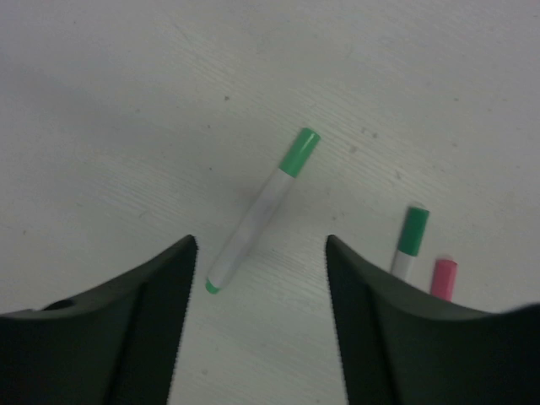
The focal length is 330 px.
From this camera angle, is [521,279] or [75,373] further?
[521,279]

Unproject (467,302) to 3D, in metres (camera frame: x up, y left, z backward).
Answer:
(-0.068, -0.135, -0.229)

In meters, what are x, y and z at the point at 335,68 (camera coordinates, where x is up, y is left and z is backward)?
(0.083, -0.037, -0.200)

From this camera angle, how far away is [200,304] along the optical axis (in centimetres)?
22.6

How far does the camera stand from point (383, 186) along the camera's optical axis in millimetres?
213

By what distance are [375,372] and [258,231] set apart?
0.14 m

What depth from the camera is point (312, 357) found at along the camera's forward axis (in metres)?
0.23

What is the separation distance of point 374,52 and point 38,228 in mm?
243

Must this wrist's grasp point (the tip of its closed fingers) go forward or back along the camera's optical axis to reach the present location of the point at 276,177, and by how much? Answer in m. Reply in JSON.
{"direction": "forward", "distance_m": 0.062}

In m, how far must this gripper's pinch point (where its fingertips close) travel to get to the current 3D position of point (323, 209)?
0.08

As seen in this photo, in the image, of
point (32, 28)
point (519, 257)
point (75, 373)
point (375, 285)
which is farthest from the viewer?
point (519, 257)

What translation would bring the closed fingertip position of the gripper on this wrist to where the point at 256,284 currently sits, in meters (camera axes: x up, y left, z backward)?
(-0.030, 0.005, -0.076)

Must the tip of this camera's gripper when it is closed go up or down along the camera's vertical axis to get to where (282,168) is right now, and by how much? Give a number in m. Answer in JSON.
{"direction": "up", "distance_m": 0.047}

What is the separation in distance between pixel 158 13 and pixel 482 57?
19.9 centimetres

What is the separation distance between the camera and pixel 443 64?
0.659ft

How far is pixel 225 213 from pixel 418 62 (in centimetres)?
15.2

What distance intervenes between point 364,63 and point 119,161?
16.5 cm

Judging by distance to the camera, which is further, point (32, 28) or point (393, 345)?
point (32, 28)

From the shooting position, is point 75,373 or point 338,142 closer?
point 75,373

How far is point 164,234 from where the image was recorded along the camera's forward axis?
21.7 centimetres

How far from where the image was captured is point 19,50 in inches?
7.71

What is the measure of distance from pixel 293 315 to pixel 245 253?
0.183 ft

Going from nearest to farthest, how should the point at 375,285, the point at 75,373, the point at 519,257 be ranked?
the point at 75,373, the point at 375,285, the point at 519,257

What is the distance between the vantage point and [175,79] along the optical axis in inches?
7.88

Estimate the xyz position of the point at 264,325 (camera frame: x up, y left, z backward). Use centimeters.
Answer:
(-8.4, 0.7, -22.9)

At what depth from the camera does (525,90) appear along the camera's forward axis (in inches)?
8.04

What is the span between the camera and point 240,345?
23.1cm
